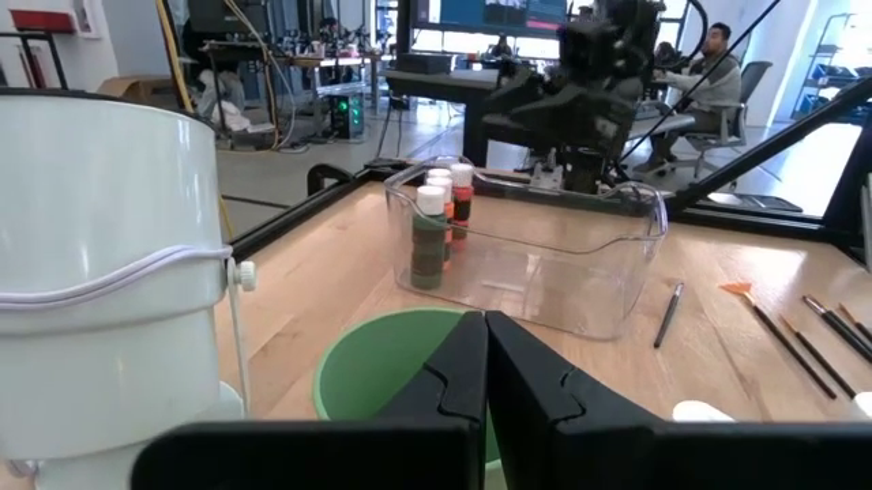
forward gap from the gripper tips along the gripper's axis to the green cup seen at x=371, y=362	6 cm.
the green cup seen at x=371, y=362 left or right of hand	Left.
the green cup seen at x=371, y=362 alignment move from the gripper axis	Left: 4 cm, then down: 5 cm.
